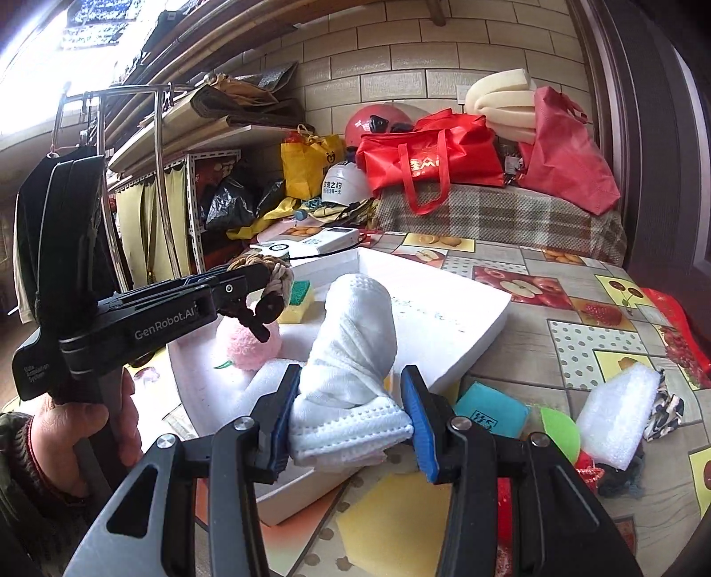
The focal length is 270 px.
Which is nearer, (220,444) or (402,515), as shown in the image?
(220,444)

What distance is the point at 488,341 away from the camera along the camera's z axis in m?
0.234

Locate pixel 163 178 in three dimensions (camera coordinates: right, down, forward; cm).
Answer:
(-64.1, -41.6, 69.7)

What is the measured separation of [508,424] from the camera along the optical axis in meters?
0.140

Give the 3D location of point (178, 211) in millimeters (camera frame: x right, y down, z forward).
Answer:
(-727, -376, 937)

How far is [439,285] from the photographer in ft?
1.060

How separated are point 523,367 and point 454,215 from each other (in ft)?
1.794

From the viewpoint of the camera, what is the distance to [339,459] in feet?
0.263

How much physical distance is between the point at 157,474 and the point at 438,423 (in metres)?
0.085

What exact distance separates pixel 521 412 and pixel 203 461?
0.585 feet

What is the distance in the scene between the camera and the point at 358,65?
0.828 metres

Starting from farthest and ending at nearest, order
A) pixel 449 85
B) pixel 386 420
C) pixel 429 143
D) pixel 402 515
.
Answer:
pixel 449 85
pixel 429 143
pixel 402 515
pixel 386 420

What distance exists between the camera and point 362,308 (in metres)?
0.123

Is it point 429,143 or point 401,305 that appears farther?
point 429,143

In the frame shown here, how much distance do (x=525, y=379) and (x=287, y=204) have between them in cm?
94.3

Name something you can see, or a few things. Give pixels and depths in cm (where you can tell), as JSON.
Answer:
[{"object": "green disc", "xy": [561, 431], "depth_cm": 10.0}, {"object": "yellow sponge", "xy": [296, 314], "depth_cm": 29.6}, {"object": "white foam block", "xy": [618, 413]}, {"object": "white cloth", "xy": [351, 355], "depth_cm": 10.9}, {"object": "teal sponge", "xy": [491, 415], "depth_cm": 14.8}, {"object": "fruit-patterned tablecloth", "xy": [578, 320], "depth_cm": 26.8}]

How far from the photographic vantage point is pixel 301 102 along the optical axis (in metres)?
0.998

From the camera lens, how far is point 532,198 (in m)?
0.545
